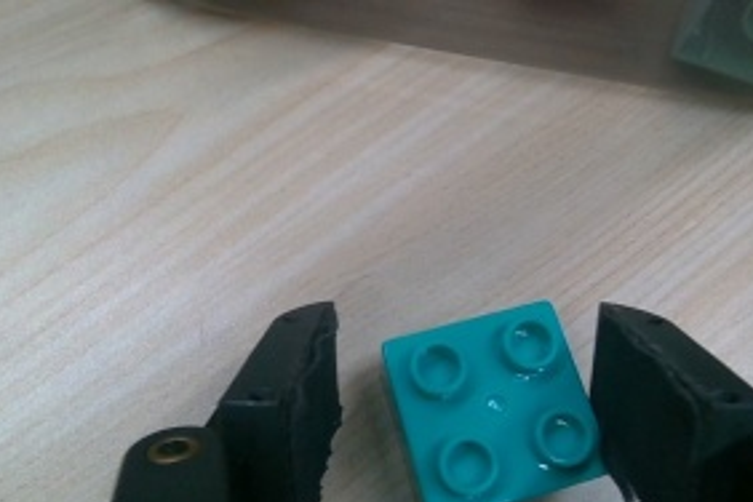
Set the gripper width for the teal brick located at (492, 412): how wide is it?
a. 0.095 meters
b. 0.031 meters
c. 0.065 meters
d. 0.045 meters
b.
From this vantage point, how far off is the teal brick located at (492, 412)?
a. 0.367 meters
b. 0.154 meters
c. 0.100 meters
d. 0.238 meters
c.
